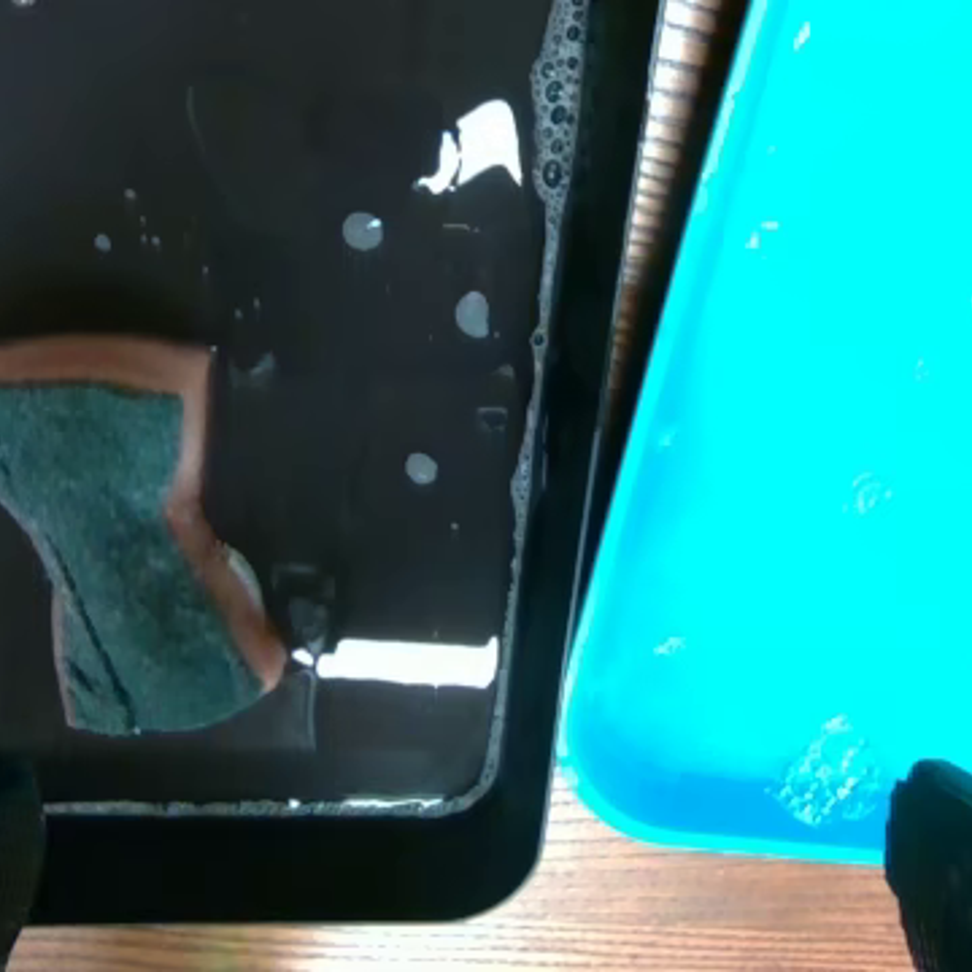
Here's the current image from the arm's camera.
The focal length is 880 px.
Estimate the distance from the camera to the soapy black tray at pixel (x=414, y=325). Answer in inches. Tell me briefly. 8.1 in from the camera.
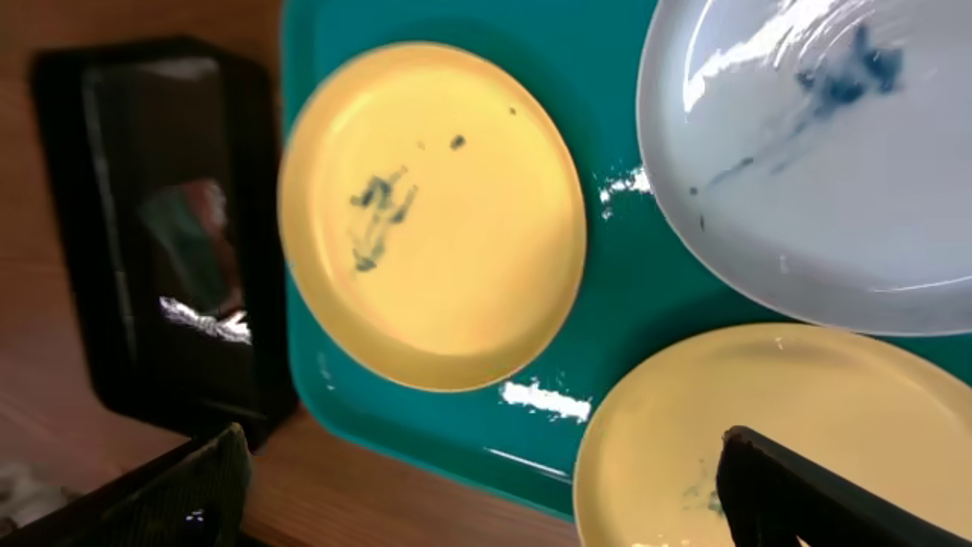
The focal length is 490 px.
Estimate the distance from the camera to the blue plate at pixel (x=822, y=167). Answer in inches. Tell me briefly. 7.9 in from the camera.
